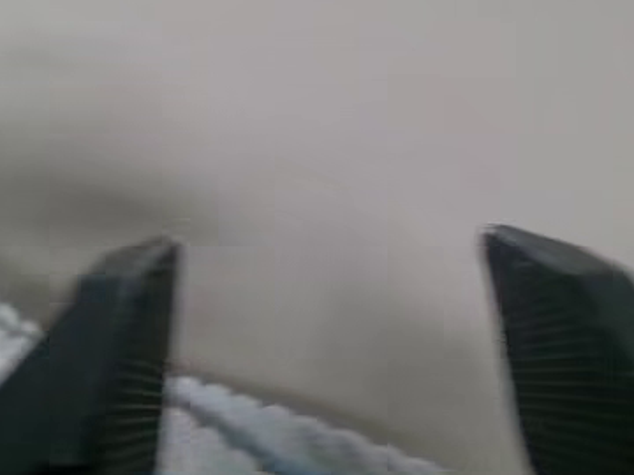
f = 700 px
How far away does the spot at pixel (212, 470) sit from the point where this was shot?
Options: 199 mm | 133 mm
133 mm
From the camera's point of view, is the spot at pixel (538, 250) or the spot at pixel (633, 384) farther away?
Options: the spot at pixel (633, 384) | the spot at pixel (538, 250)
the spot at pixel (538, 250)
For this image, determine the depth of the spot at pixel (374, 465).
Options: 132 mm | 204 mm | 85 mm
132 mm
